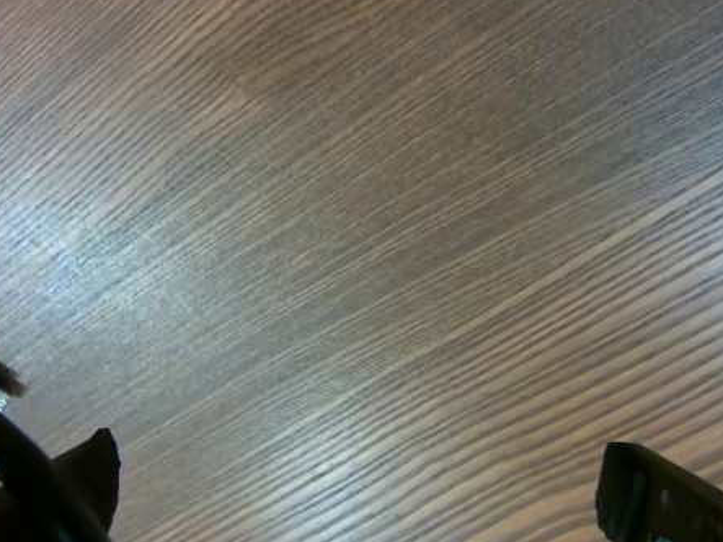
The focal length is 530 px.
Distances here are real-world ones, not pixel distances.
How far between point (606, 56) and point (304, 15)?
10.9 centimetres

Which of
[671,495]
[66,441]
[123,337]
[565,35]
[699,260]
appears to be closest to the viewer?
[671,495]

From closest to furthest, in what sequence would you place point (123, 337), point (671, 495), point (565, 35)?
1. point (671, 495)
2. point (565, 35)
3. point (123, 337)

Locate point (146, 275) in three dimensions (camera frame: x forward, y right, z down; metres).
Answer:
(0.226, -0.092, 0.002)

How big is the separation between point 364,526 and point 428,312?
122 millimetres

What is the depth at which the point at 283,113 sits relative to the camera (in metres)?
0.200

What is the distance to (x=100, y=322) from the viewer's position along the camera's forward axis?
23.5cm

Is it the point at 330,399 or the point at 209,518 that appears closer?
the point at 330,399

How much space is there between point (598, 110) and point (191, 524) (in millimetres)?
270

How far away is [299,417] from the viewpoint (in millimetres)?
246

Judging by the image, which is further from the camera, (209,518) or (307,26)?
(209,518)

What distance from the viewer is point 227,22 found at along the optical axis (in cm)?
19.1

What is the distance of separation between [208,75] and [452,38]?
0.091 m

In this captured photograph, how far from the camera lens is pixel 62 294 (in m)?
0.232

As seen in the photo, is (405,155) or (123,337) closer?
(405,155)

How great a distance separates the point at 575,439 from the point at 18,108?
0.900ft

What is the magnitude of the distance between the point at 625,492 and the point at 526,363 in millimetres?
144

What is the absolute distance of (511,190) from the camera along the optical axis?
205 mm

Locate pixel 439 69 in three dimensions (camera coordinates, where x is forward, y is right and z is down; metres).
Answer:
(0.192, 0.028, -0.073)

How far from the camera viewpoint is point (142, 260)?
0.224m

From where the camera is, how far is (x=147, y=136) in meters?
0.206

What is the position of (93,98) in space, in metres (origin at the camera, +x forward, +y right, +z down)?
(0.203, -0.103, -0.066)

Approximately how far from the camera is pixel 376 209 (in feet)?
0.692
